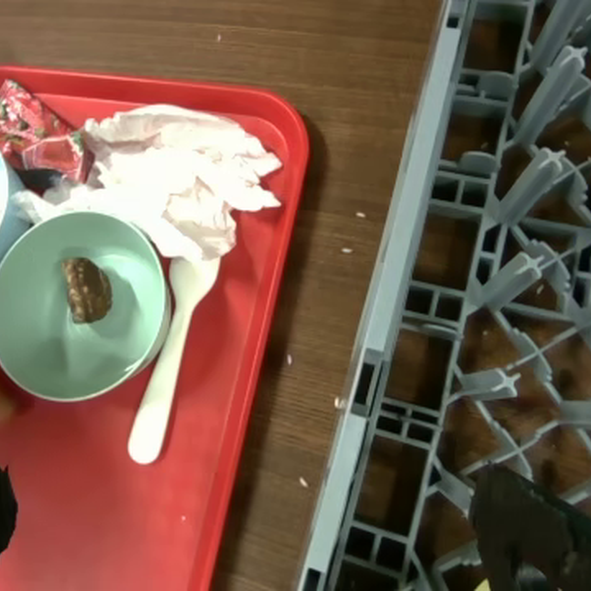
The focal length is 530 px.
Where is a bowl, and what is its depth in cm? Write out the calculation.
Location: (68, 360)
Edges: (48, 221), (105, 391)
Size in pixels = sqrt((105 - 48)^2 + (391 - 221)^2) = 179 px
Real size: about 11.4 cm
Depth = focal length * real size / size in pixels = 530 * 11.4 / 179 = 33.8 cm
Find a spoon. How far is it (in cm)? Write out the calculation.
Location: (191, 276)
Edges: (145, 463), (196, 261)
Size in pixels = sqrt((196 - 145)^2 + (463 - 261)^2) = 208 px
Real size: about 13.2 cm
Depth = focal length * real size / size in pixels = 530 * 13.2 / 208 = 33.6 cm
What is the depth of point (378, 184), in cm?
34.7
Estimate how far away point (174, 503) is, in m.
0.331
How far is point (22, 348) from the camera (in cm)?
33.8
